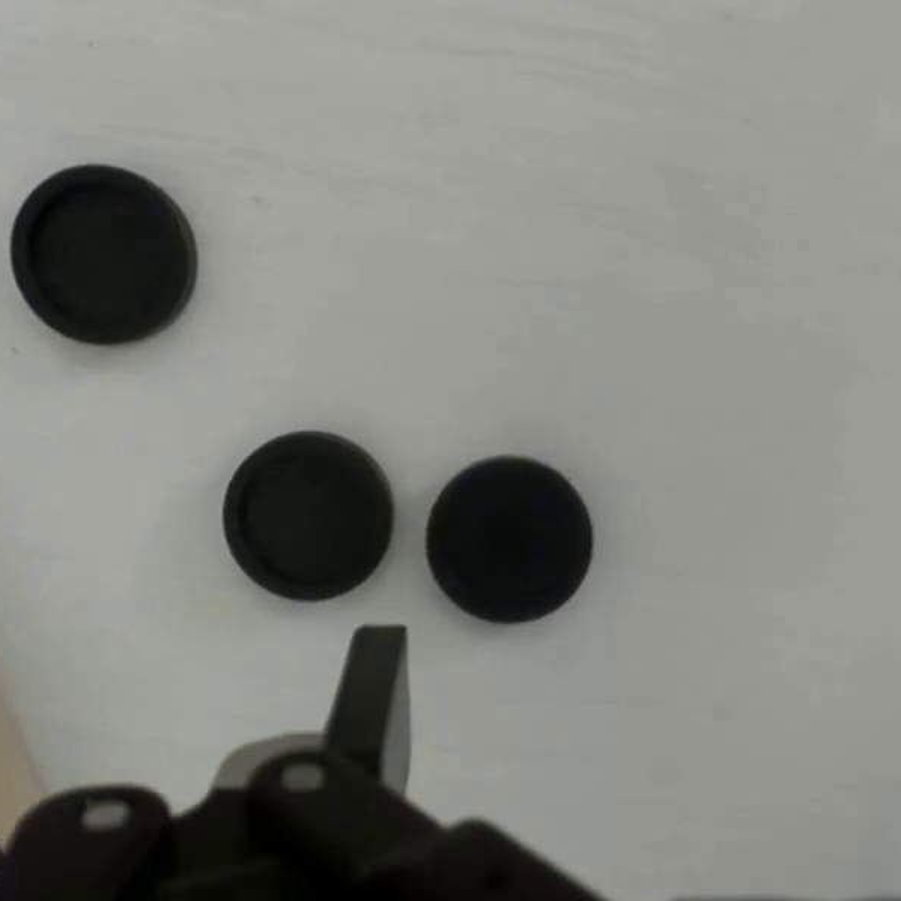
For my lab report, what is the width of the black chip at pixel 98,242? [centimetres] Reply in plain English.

3.2 cm, roughly.

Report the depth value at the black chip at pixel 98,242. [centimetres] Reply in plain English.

Around 19.9 cm.

